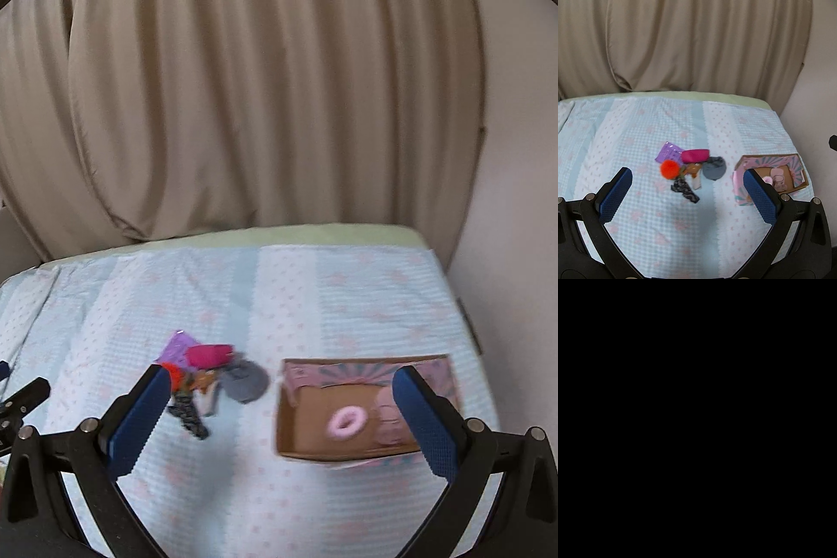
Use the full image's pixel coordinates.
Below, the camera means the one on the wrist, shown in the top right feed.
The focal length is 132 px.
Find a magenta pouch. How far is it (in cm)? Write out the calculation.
Position in the image: (694, 155)
Edge pixels: (681, 157), (709, 155)
Size in the image = sqrt((709 - 681)^2 + (157 - 155)^2) = 28 px
Physical size: about 11.0 cm
Distance = focal length * physical size / size in the image = 132 * 11.0 / 28 = 51.9 cm
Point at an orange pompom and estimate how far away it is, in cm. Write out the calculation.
Position in the image: (669, 169)
Edge pixels: (659, 169), (680, 169)
Size in the image = 680 - 659 = 21 px
Physical size: about 7.7 cm
Distance = focal length * physical size / size in the image = 132 * 7.7 / 21 = 48.4 cm
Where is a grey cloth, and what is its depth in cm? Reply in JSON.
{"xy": [714, 170], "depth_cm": 46.8}
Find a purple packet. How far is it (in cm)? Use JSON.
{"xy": [668, 152], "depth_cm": 57.2}
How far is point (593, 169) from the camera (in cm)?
46.8
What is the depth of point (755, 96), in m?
0.917
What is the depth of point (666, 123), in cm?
68.7
